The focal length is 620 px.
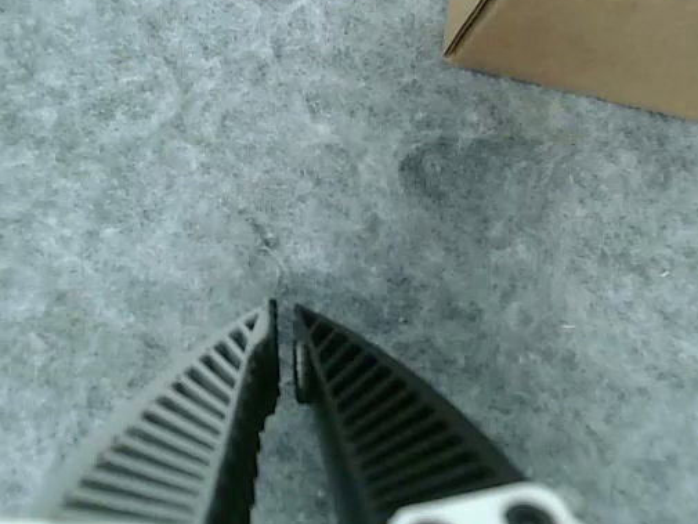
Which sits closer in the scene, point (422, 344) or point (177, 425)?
point (177, 425)

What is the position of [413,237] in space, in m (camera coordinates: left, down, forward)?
(-0.017, -0.006, 0.159)

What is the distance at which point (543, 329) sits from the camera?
0.520 ft

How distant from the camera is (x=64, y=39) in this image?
0.157 metres

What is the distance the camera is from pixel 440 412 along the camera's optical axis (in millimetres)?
97

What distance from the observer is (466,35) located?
16.2cm

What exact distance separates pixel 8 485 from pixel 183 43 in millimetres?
112

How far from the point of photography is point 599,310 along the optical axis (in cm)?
16.1

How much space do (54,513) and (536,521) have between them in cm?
6.0

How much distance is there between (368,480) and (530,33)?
11.9 centimetres

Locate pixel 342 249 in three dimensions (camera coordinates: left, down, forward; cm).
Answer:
(0.2, -0.3, 15.6)

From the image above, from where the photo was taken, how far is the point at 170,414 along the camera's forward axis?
0.097m

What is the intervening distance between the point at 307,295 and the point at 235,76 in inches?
2.34

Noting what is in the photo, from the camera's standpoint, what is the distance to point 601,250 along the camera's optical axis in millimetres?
164

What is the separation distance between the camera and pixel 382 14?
169 millimetres

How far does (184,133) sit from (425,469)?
10.6 cm

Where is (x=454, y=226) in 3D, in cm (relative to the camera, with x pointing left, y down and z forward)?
(-2.7, -0.9, 16.1)

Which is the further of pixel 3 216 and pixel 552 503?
pixel 3 216

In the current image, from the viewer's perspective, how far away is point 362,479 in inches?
3.45

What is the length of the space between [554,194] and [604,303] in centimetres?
3.1
